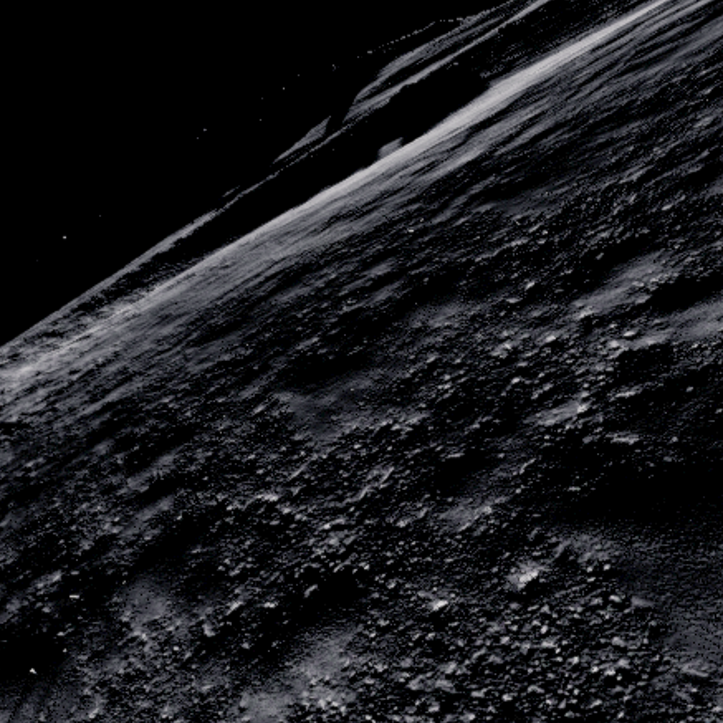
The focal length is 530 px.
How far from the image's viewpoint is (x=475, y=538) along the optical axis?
3553mm

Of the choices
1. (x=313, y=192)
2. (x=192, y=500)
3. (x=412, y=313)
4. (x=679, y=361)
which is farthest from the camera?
(x=313, y=192)

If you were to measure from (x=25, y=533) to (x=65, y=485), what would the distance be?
32.3 inches

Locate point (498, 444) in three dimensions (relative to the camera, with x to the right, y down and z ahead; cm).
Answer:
(104, 62, 406)

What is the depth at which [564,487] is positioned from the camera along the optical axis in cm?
348

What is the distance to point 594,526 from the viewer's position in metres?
3.18

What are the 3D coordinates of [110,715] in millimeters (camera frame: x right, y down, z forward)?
(-1892, 2653, 4019)

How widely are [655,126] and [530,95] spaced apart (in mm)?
6244

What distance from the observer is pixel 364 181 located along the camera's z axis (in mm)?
15521

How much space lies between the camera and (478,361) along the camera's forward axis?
16.5 feet

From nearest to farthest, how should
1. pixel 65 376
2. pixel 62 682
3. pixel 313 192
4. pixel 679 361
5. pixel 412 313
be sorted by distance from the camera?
pixel 679 361
pixel 62 682
pixel 412 313
pixel 65 376
pixel 313 192

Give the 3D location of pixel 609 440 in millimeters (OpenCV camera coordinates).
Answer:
(1653, 525, 3560)

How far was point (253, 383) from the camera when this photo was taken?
7.28m

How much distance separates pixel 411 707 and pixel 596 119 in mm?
8504

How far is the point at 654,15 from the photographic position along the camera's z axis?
1269 cm

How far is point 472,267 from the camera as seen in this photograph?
259 inches

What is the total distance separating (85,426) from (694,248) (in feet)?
31.4

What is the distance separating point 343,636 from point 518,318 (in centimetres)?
326

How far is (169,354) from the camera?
10.5m

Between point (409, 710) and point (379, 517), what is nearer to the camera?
point (409, 710)

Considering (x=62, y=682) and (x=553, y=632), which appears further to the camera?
(x=62, y=682)

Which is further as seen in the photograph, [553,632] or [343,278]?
[343,278]

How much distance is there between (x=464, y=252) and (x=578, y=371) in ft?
10.6
